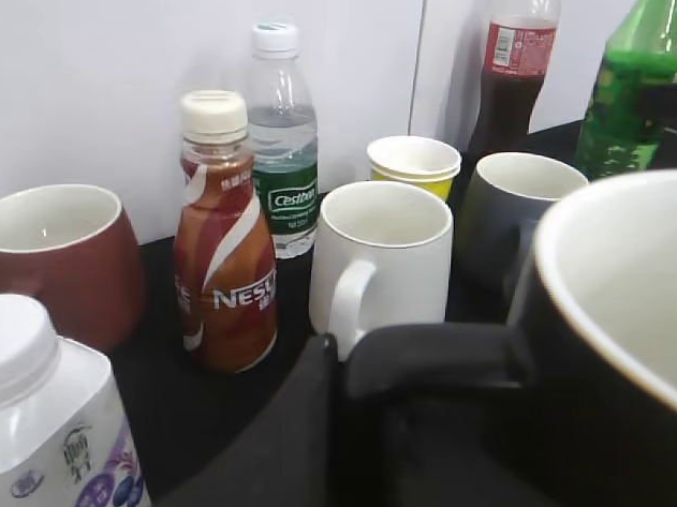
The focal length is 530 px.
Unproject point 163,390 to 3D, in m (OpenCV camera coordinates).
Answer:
(-0.095, 0.074, 0.290)

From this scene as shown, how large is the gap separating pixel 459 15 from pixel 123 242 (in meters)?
0.381

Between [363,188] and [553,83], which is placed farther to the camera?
[553,83]

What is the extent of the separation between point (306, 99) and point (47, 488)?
0.902 feet

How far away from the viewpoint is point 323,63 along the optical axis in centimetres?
43.5

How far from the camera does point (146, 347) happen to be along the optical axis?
31.7 cm

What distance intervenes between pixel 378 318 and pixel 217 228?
104 millimetres

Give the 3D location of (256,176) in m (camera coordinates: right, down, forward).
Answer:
(-0.057, -0.054, 0.368)

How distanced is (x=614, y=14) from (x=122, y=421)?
721 mm

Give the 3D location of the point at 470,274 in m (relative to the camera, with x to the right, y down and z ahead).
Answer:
(0.097, 0.016, 0.387)

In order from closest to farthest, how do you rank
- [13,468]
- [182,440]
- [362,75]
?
[13,468] < [182,440] < [362,75]

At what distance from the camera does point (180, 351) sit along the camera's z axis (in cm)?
31.5

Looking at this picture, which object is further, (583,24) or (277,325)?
(583,24)

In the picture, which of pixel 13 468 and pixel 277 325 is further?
pixel 277 325

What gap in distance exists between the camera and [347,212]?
13.10 inches

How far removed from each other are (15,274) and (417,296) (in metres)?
0.209

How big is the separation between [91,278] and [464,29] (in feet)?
1.360

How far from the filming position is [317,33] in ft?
1.370

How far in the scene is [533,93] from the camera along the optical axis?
0.505 meters

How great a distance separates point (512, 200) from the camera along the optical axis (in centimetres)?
34.0

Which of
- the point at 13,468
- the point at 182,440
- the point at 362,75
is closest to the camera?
the point at 13,468

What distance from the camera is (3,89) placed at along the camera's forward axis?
31.0 cm

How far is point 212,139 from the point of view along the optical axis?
24.3 cm
